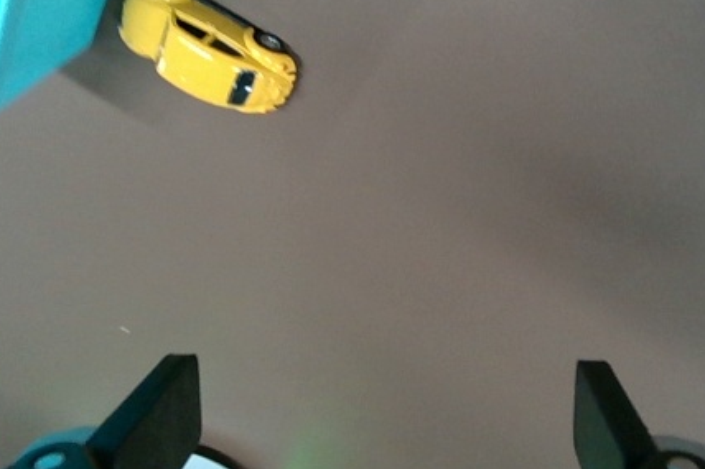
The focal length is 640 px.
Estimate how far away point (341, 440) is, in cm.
54.4
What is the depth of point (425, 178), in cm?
39.7
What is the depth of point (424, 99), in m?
0.371
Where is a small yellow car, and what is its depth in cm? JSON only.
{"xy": [210, 51], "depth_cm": 34.7}
